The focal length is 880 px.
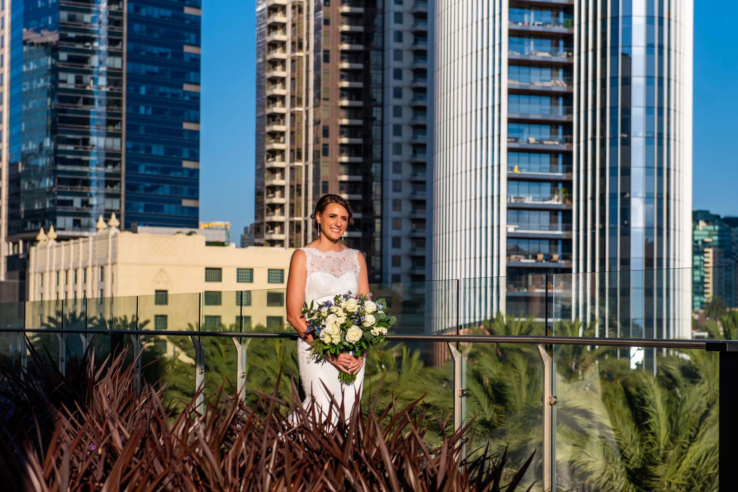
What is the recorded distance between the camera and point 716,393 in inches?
225

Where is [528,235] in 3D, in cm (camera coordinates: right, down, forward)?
(1180, -80, 6524)

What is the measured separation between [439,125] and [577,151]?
39.8ft

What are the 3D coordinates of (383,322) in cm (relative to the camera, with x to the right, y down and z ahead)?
(10, 52, 601)

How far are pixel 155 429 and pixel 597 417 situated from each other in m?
3.27

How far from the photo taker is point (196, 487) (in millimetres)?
3742

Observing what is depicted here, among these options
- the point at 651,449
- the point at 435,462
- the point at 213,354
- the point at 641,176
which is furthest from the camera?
the point at 641,176

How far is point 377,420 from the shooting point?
4.39 meters

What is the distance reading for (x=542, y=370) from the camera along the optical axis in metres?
6.32

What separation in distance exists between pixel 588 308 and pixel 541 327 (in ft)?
1.27

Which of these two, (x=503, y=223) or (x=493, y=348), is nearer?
(x=493, y=348)

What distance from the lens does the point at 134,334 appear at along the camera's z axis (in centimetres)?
984

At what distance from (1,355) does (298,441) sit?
10.3 meters

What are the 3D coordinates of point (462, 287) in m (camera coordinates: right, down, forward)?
(0.74, 0.33, 7.01)

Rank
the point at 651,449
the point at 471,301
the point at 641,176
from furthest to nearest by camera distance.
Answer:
the point at 641,176, the point at 471,301, the point at 651,449

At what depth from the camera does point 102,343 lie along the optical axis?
1070 centimetres

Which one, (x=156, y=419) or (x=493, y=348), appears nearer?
(x=156, y=419)

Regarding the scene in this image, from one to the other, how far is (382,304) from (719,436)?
2.53m

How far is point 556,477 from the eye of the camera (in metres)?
6.17

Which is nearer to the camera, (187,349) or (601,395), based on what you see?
(601,395)

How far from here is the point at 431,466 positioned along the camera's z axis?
3.71m

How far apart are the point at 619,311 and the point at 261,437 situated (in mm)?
2981

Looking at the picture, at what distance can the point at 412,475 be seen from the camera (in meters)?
3.50
